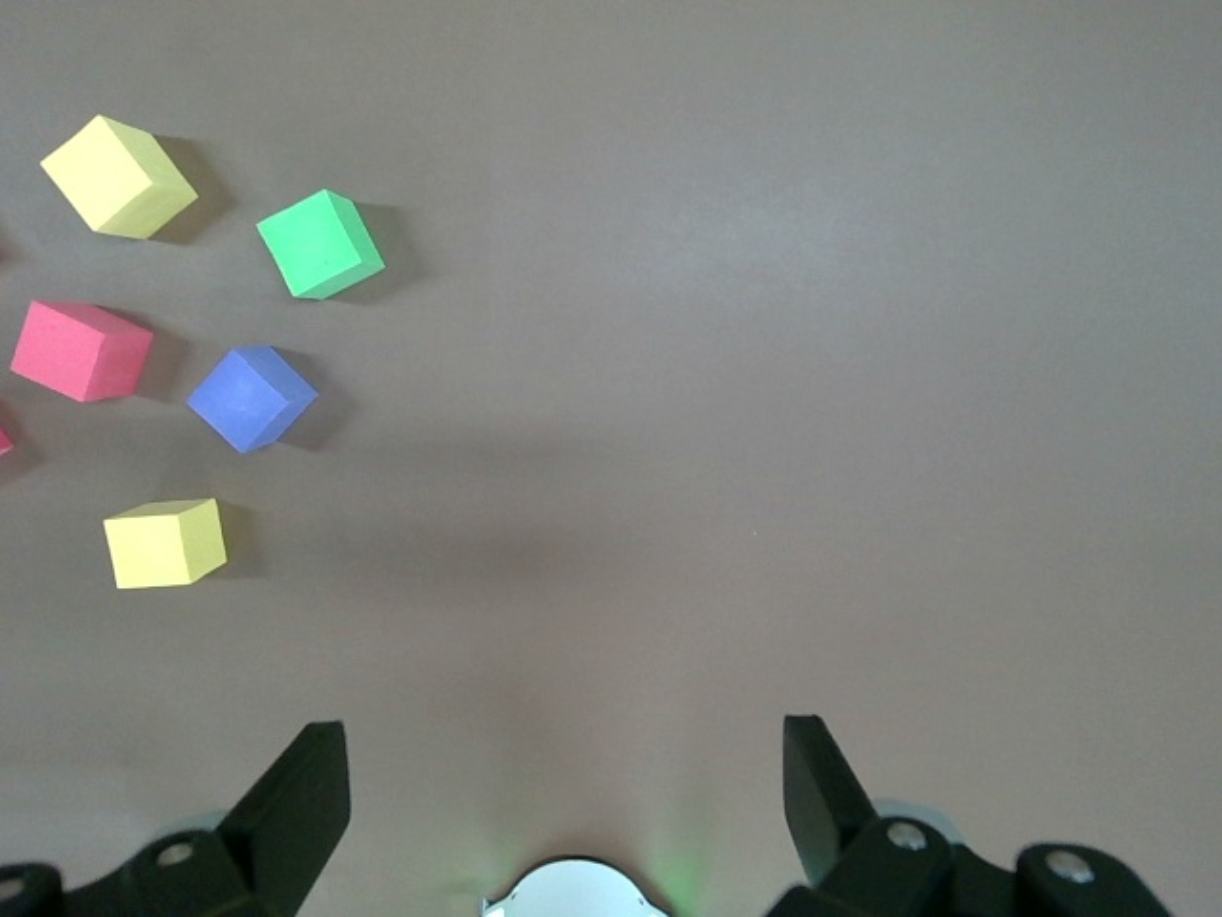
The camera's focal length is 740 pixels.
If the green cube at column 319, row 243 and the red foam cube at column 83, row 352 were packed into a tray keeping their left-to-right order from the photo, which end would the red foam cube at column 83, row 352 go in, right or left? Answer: left
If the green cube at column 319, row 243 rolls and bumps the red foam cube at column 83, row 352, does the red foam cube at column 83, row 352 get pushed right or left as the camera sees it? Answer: left
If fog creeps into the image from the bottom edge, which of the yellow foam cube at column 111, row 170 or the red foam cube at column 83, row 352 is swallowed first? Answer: the red foam cube
